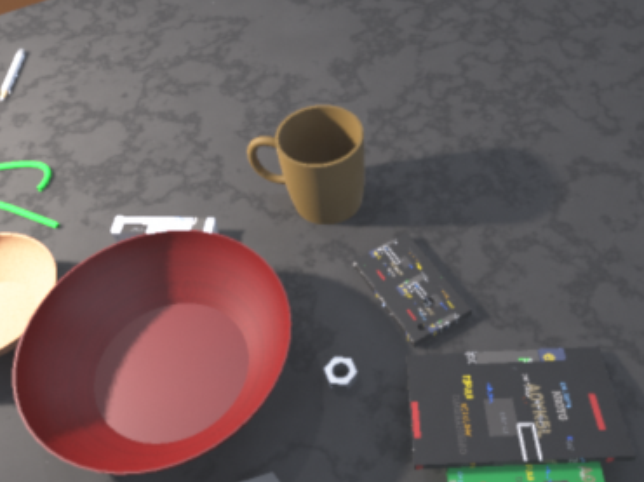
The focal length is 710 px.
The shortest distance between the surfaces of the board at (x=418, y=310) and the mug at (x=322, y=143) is 0.056 metres.
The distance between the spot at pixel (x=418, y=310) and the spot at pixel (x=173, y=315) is 0.244 metres.
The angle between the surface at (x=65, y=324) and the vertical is 39°.
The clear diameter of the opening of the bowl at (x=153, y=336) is 0.239 metres.
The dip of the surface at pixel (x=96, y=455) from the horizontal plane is 50°.
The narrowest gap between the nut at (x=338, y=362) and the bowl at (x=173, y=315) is 0.045 metres.
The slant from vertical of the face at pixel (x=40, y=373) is 36°.
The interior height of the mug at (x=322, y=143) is 0.094 metres.
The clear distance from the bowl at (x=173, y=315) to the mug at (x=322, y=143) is 0.087 metres.
